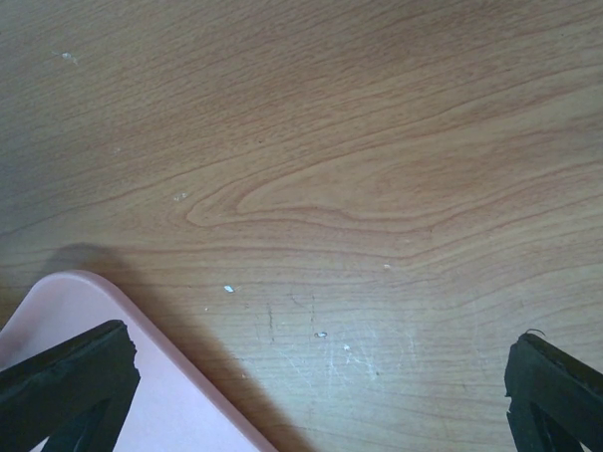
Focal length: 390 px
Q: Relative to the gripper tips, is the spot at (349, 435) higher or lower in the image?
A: Lower.
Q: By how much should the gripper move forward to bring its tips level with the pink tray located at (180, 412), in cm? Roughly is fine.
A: Approximately 7 centimetres.
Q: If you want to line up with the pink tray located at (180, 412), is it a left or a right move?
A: Left.
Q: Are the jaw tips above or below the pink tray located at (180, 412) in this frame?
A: Above.
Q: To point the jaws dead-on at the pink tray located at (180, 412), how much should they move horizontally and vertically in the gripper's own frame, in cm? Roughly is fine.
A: Left 8 centimetres and down 11 centimetres.
